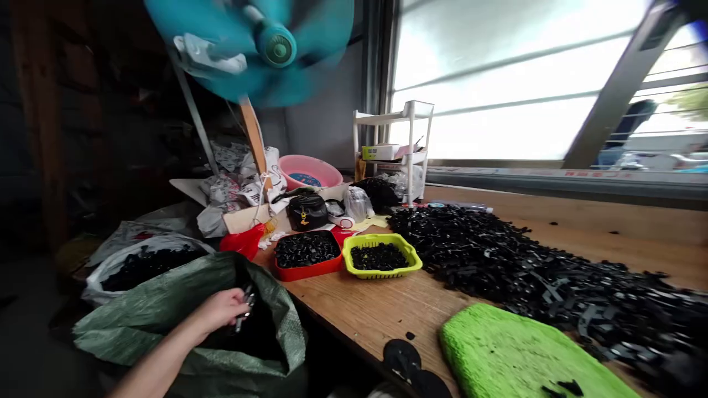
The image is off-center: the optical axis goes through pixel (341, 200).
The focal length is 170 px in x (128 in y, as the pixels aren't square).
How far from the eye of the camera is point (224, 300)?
33.0 centimetres

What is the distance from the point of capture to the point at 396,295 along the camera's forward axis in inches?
14.63

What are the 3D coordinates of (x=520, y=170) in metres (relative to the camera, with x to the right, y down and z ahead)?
(0.702, -0.156, 0.684)

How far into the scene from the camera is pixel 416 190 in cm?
83.6

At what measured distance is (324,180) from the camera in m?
1.00

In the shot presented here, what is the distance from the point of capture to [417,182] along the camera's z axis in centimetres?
81.2

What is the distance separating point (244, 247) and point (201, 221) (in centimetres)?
26.0

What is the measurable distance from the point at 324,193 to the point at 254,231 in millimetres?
335

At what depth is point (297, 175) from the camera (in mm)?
1033

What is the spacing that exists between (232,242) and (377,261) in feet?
1.44

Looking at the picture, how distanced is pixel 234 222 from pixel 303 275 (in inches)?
12.25

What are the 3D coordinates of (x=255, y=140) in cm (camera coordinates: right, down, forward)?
(-26.3, -24.0, 52.4)

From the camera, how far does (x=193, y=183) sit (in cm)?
78.6

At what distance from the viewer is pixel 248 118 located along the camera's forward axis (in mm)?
501

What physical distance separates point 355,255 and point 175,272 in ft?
1.48

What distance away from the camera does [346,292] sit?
38.5cm

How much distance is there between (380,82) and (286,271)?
45.09 inches

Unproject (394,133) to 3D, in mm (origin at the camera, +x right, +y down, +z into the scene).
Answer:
(291, -502, 988)
